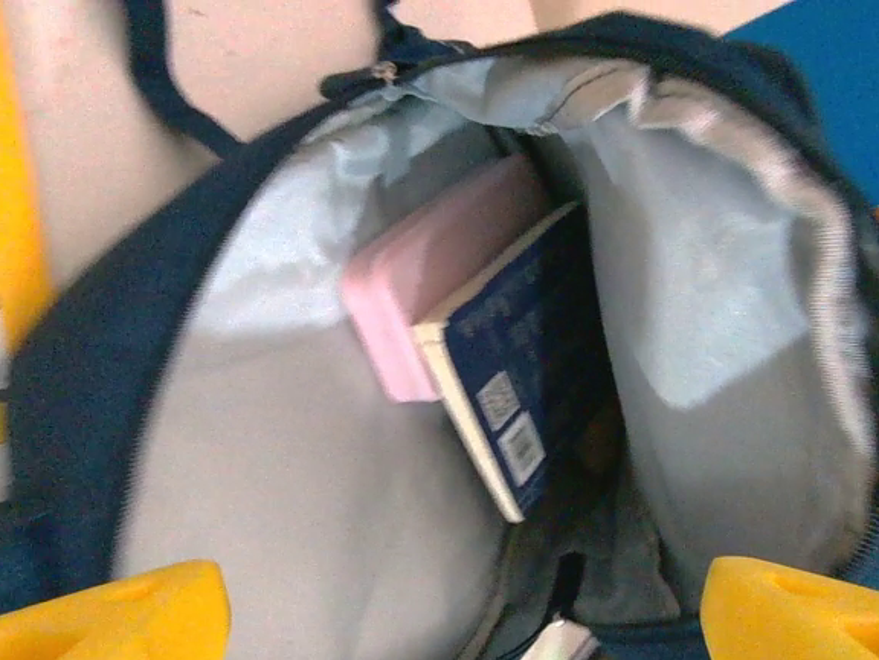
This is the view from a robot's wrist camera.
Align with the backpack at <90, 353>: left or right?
Left
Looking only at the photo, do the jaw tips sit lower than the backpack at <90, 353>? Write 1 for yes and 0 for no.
1
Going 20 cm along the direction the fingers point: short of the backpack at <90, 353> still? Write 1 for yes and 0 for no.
0
